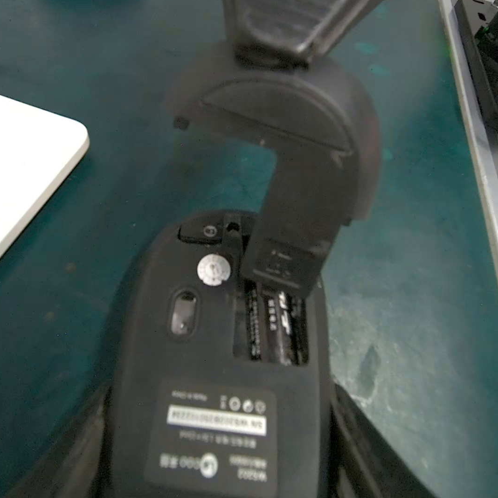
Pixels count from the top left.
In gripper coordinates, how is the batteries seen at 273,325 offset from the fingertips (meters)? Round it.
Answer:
0.01 right; 0.03 up; 0.00 forward
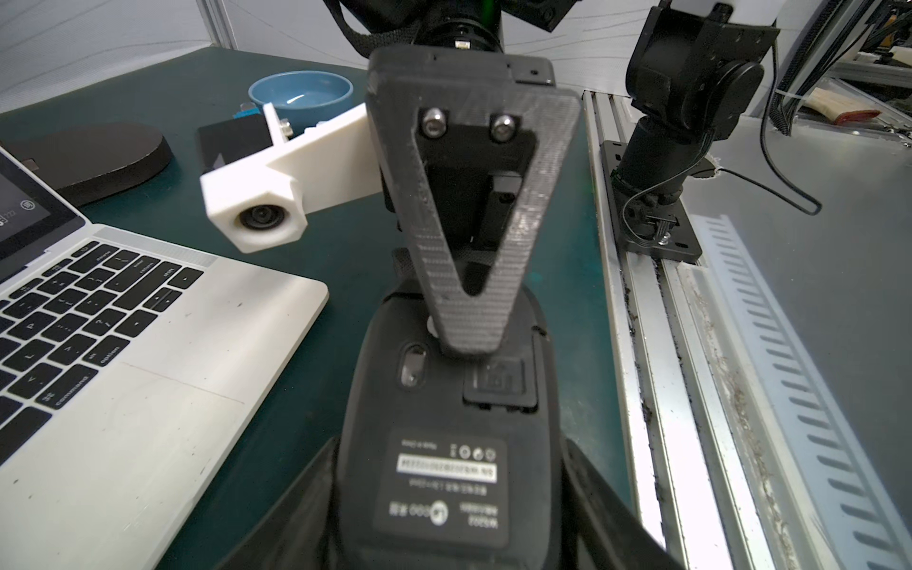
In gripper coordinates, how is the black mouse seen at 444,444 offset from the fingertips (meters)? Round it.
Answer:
0.00 left; 0.02 up; 0.01 back
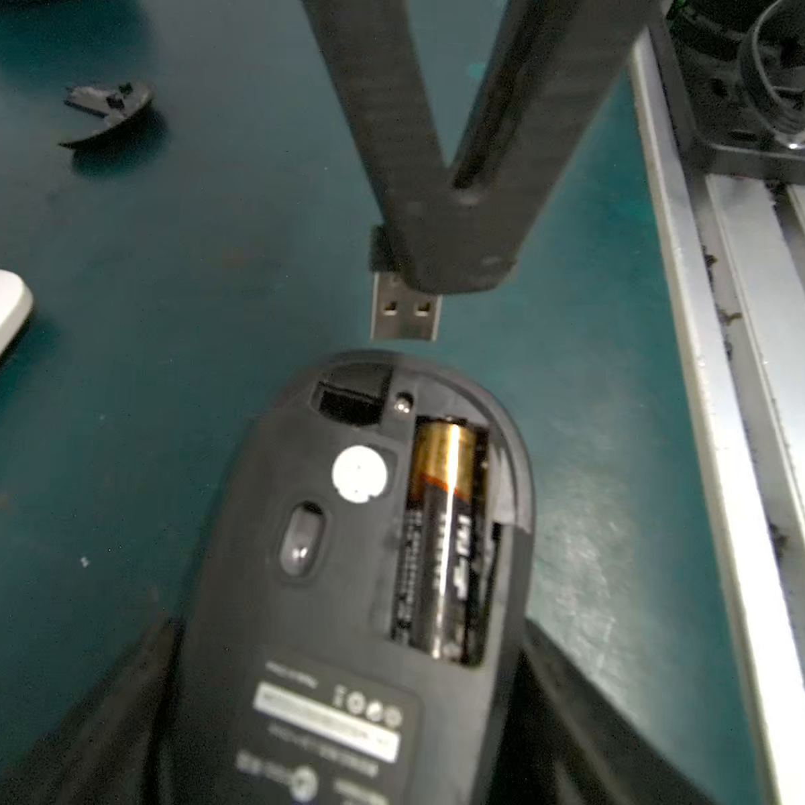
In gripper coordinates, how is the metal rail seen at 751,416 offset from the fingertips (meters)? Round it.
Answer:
0.12 right; 0.02 up; 0.05 forward
